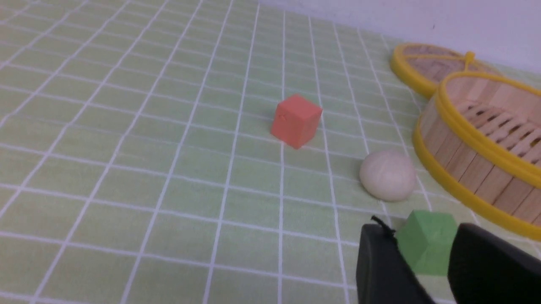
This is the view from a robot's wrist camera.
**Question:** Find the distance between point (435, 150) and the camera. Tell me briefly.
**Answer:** Looks like 40.4 cm.

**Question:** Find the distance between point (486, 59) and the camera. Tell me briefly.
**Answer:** Looks like 75.7 cm.

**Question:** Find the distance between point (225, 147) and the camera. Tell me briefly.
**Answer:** Looks like 36.1 cm.

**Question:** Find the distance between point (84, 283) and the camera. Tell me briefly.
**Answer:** Looks like 23.0 cm.

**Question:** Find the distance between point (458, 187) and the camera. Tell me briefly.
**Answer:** Looks like 38.1 cm.

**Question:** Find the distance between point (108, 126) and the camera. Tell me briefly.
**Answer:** Looks like 34.4 cm.

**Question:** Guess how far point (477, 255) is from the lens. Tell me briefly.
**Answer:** Around 10.4 cm.

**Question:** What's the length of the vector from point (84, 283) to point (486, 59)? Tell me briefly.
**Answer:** Somewhere around 79.7 cm.

